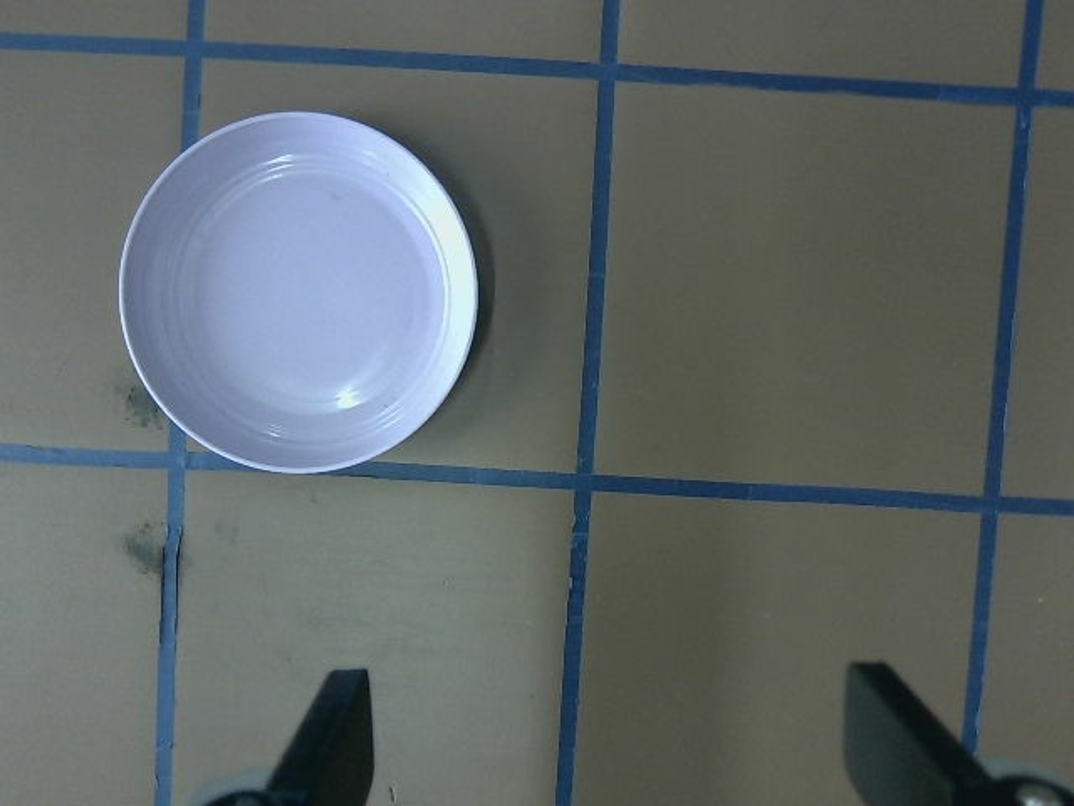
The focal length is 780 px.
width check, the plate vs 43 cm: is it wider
nope
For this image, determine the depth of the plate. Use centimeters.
45 cm
